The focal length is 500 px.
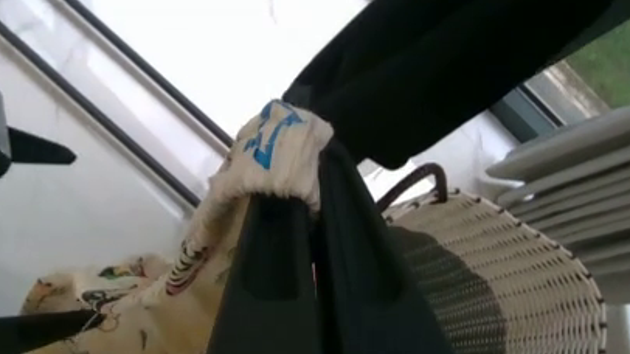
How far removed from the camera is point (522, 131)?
4.171 feet

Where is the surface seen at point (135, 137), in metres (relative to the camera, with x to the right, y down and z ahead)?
(-0.337, -0.075, 0.918)

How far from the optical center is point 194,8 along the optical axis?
1058 millimetres

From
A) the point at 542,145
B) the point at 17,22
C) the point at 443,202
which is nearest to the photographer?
the point at 443,202

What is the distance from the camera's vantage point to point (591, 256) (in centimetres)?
117.1

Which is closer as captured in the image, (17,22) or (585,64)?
(17,22)

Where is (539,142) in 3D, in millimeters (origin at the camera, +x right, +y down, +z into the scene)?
(497, -80, 1177)

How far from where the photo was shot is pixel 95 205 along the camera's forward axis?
0.853 m

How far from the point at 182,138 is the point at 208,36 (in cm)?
24.9

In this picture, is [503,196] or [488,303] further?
[503,196]

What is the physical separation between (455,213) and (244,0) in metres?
0.691

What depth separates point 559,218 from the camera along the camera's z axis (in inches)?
45.66

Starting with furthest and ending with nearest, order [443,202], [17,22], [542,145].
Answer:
[542,145]
[17,22]
[443,202]

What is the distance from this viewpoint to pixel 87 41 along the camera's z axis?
93.1 cm

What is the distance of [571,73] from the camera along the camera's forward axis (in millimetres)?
1251

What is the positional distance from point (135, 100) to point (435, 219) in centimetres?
58.7

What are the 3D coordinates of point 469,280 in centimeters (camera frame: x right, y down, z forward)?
(24.5, 16.4, 84.1)

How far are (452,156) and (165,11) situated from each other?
29.08 inches

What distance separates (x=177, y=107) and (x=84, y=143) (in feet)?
0.625

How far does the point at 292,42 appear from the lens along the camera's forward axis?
114.3cm

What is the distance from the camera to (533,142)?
3.959ft

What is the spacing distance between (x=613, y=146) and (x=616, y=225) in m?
0.173
